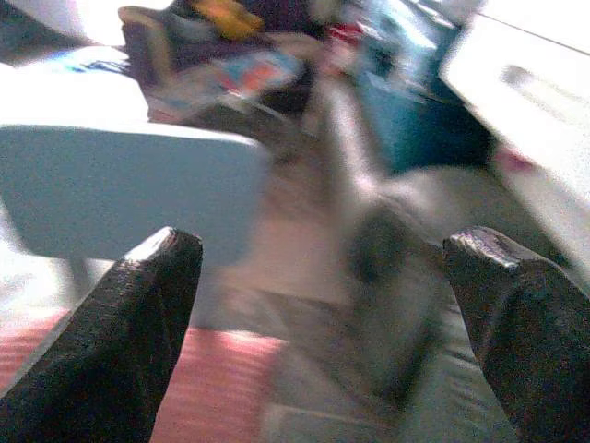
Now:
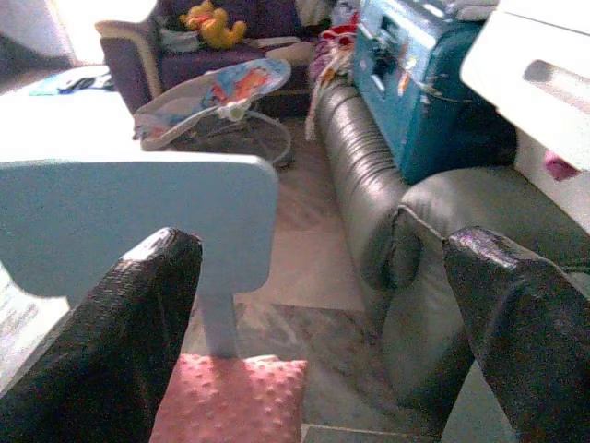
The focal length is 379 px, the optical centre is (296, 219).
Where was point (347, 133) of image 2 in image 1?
[342, 129]
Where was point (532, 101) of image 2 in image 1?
[502, 104]
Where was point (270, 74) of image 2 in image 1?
[276, 67]
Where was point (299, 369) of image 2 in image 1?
[274, 346]
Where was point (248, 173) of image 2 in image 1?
[241, 152]
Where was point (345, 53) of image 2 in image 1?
[349, 52]
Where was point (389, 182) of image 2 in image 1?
[377, 177]
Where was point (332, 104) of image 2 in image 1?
[331, 100]
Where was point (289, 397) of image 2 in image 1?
[260, 370]
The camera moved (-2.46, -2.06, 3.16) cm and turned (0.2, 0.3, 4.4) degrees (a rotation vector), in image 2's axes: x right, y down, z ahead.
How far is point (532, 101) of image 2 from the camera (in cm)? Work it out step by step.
In image 1: (502, 104)
Lens distortion: small
With the camera's turn undone = (502, 104) rotated by (-0.2, -0.3, -4.4) degrees = (490, 90)
Disparity in x = 490 - 532 = -42 px
Pixels from centre = 490 - 296 = 194 px
Depth = (focal length * move right - pixels from centre * move ahead) / disparity = (379 * (-2.46) - 194 * 3.16) / (-42) = (-932.34 - 613.04) / (-42) = -1545.38 / (-42) = 36.8 cm
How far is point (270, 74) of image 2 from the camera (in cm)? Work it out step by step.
In image 1: (276, 67)
Lens distortion: small
With the camera's turn undone = (276, 67) rotated by (-0.2, -0.3, -4.4) degrees = (262, 71)
Disparity in x = 262 - 270 = -8 px, too small to triangulate
Estimated depth: about 150.0 cm
